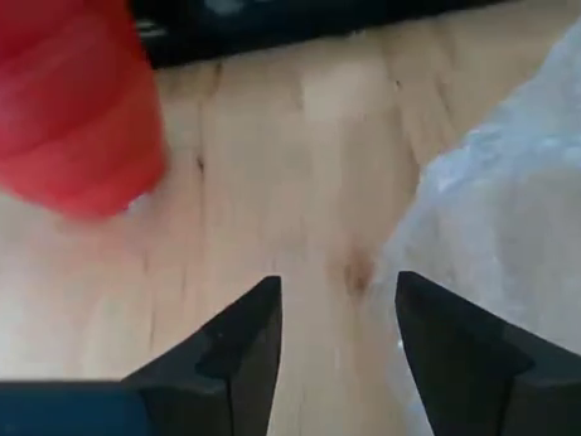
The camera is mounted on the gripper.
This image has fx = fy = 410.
the red mug seen at 34,107 relative offset (hand frame) ... Left 3.9 inches, up 1.8 inches, forward 1.8 inches.
